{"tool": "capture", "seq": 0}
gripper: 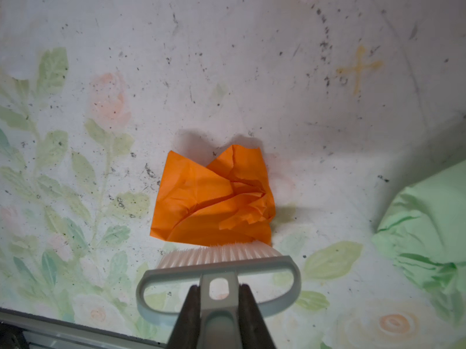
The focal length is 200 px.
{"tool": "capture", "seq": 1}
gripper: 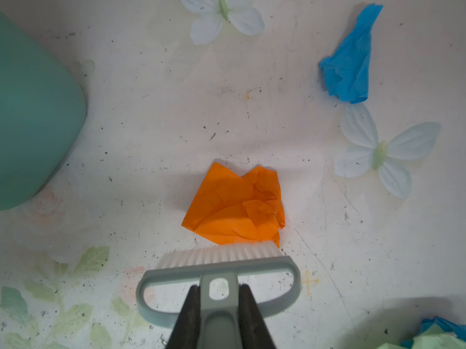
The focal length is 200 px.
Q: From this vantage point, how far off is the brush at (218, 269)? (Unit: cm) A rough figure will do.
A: 9
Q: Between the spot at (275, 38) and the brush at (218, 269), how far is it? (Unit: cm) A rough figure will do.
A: 25
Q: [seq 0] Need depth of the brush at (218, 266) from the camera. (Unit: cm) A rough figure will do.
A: 10
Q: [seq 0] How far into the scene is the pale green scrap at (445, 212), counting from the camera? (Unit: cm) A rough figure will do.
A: 13
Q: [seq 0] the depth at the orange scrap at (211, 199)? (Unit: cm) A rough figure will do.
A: 16
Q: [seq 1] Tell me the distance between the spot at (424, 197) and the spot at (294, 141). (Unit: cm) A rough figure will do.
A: 15
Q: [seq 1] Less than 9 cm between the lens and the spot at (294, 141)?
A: no
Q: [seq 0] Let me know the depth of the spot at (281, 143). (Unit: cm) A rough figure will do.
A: 16
